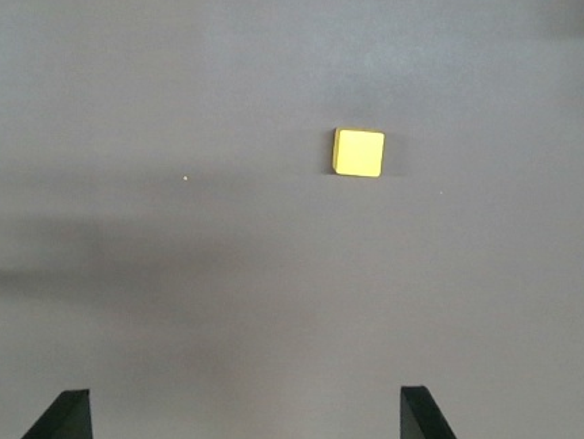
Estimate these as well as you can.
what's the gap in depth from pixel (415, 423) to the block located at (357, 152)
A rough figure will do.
45 cm

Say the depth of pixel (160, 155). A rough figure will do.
63 cm

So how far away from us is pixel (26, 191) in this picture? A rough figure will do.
64 cm

